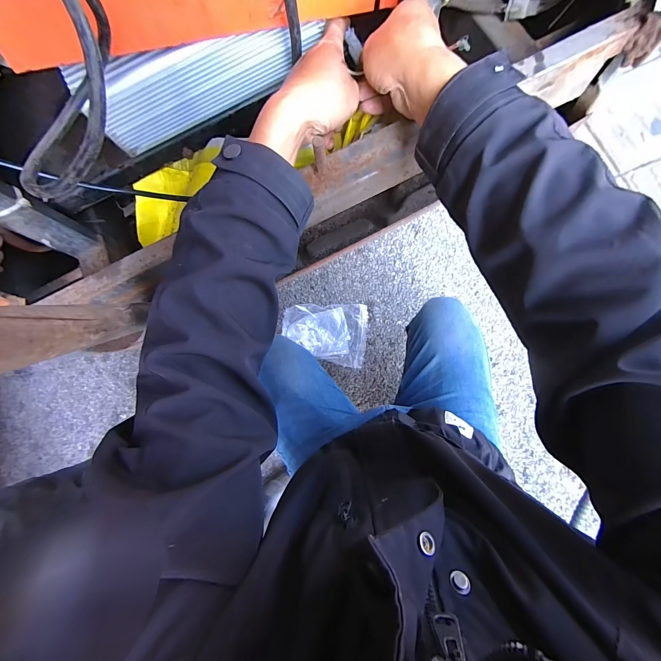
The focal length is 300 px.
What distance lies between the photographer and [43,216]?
323mm

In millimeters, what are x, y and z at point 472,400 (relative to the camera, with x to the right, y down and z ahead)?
(265, 131, 551)

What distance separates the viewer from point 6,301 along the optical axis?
28.5 cm

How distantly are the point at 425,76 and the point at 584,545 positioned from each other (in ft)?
1.093

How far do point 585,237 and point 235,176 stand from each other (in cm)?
24.3

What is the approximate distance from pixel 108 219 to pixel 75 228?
0.238 feet

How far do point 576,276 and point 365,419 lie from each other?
44.4 centimetres

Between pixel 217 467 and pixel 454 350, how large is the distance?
52.7cm

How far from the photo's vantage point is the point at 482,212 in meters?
0.230

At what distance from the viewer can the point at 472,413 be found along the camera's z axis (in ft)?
1.784

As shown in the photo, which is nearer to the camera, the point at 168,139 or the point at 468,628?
the point at 468,628

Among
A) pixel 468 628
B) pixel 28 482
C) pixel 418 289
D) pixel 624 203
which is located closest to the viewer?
pixel 468 628

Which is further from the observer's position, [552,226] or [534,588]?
[552,226]

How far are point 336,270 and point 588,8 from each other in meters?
0.676

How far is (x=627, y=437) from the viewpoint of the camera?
0.523 ft

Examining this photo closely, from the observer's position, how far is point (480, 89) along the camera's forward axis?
8.19 inches

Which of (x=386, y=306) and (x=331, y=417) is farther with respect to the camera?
(x=386, y=306)

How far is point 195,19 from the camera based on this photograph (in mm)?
248

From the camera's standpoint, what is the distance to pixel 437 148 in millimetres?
240

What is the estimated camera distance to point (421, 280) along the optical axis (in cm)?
89.5

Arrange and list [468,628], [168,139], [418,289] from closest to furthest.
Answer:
[468,628] → [168,139] → [418,289]

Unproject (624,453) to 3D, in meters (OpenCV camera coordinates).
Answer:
(0.157, 0.066, 0.158)

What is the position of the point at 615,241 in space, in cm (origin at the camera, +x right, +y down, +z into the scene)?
(16.7, -5.2, 17.4)
